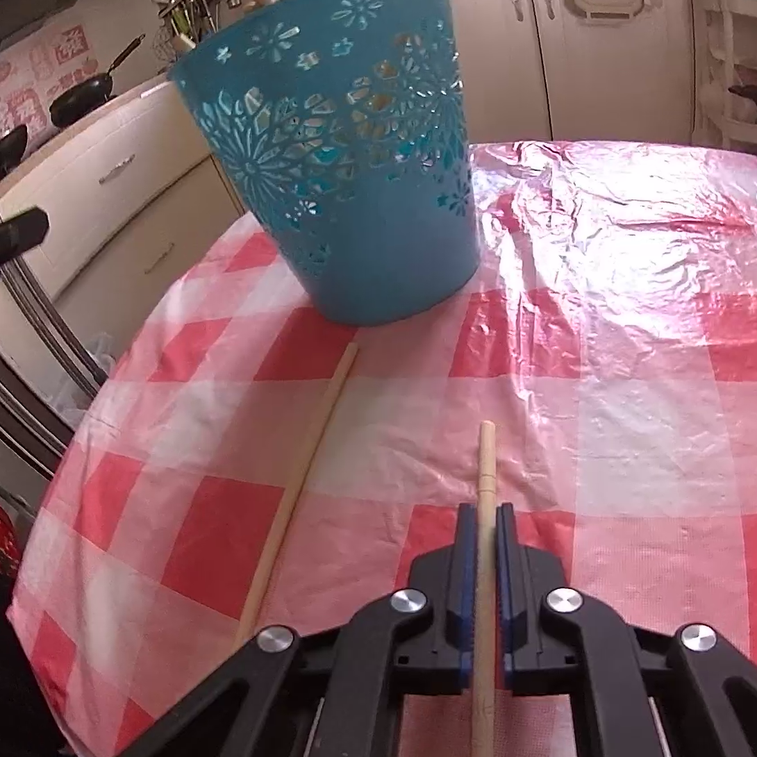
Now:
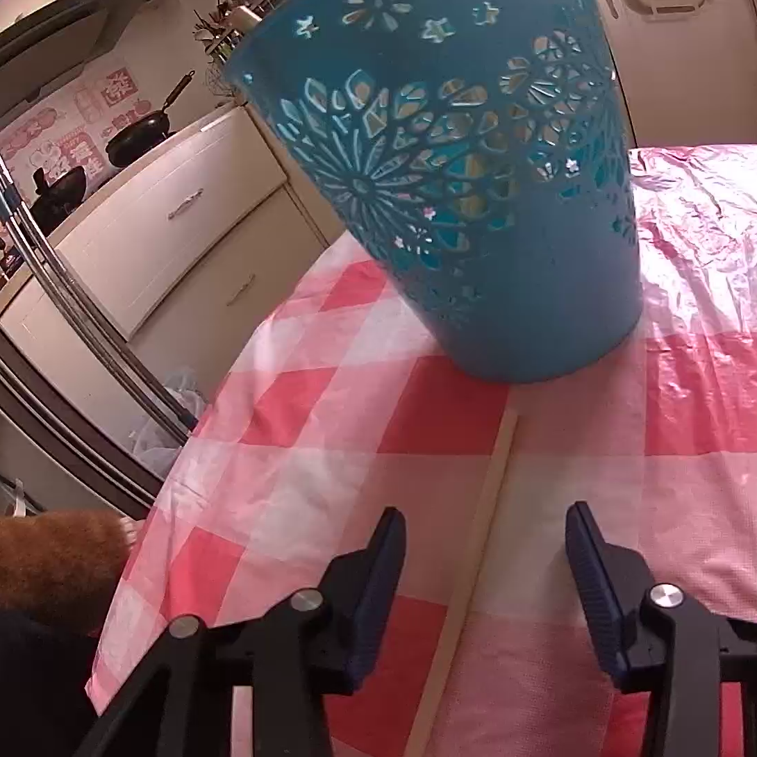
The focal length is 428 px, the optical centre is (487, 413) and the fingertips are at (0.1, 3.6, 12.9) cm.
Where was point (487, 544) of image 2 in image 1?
[319, 442]
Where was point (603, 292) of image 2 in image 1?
[434, 254]
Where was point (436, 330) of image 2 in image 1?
[306, 285]
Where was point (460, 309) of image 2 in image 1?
[317, 263]
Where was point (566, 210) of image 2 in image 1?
[394, 188]
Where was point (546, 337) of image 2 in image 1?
[383, 287]
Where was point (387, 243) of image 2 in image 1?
[267, 211]
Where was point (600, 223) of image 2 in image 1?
[426, 198]
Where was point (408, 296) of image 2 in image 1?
[283, 254]
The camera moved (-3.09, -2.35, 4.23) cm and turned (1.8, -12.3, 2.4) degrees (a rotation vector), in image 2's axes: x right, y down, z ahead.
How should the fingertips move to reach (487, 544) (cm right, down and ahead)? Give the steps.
In image 1: (319, 442)
Lens distortion: small
With the camera's turn undone = (319, 442) rotated by (-1.8, 12.3, -2.4) degrees = (419, 458)
Parallax in y = 458 − 544 = -86 px
Pixels from centre = 458 − 413 = 45 px
Depth = (focal length × move down − pixels from centre × move ahead) ÷ parallax = (428 × (-2.35) − 45 × 4.23) ÷ (-86) = (-1005.8 − 190.35) ÷ (-86) = -1196.15 ÷ (-86) = 13.9 cm
Right of the camera = (x − centre x) × depth ÷ focal length = (487 − 487) × 13.9 ÷ 428 = 0.0 cm
Down from the camera = (y − centre y) × depth ÷ focal length = (544 − 413) × 13.9 ÷ 428 = 4.3 cm
From the fingertips = (right, down, depth) − fingertips = (0.0, 4.3, 13.9) − (0.1, 3.6, 12.9) = (-0.1, 0.7, 1.0) cm
Between the fingers? maybe
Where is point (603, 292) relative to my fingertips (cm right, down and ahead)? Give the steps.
In image 1: (434, 254)
Lens distortion: too large to triangulate
Depth ≈ 14.8 cm
Right of the camera ≈ 4.2 cm
Down from the camera ≈ -4.4 cm
From the fingertips = (right, down, depth) − fingertips = (4.2, -4.4, 14.8) − (0.1, 3.6, 12.9) = (4.1, -8.0, 1.9) cm
Between the fingers? no
